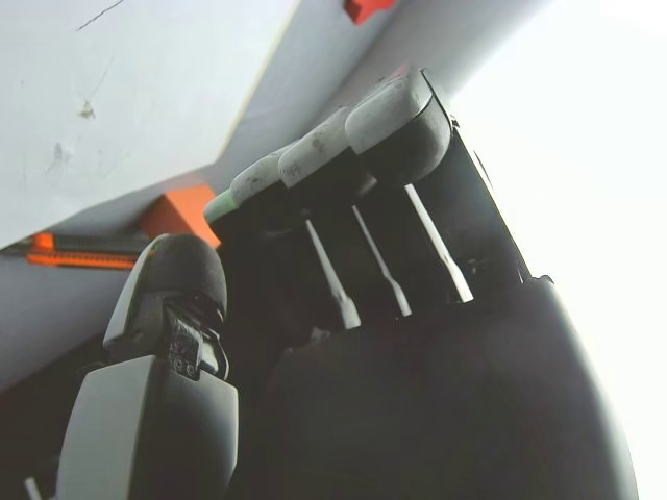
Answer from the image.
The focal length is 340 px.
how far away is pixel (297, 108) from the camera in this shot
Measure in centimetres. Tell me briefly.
Pixel (297, 108) sits about 38.0 centimetres away.
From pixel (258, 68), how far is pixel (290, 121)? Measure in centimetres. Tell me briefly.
They're about 13.9 centimetres apart.
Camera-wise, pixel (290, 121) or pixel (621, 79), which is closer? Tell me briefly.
The nearer one is pixel (621, 79).
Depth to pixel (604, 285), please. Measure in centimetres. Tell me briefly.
Roughly 41.1 centimetres.
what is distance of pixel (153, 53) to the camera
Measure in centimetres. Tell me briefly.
18.2 centimetres from the camera.
